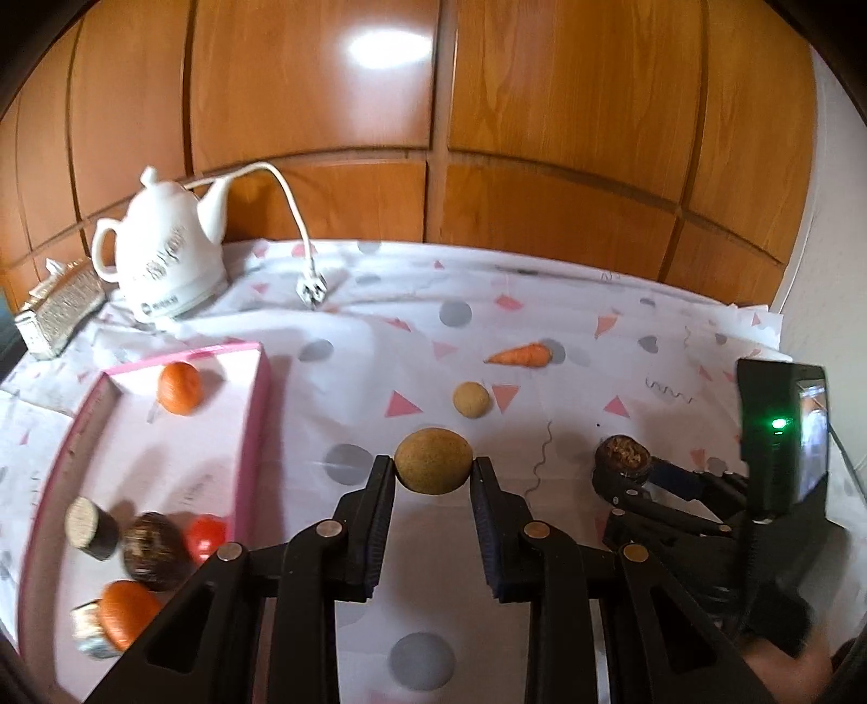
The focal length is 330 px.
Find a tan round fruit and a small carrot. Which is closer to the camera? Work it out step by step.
Tan round fruit: pixel (432, 460), depth ≈ 11.0 cm
Small carrot: pixel (534, 355), depth ≈ 28.1 cm
Compare the depths: 11.0 < 28.1
Closer: tan round fruit
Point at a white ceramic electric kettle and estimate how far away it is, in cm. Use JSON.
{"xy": [169, 267], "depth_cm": 27.2}
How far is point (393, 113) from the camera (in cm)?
31.5
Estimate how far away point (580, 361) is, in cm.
30.1
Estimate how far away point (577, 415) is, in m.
0.247
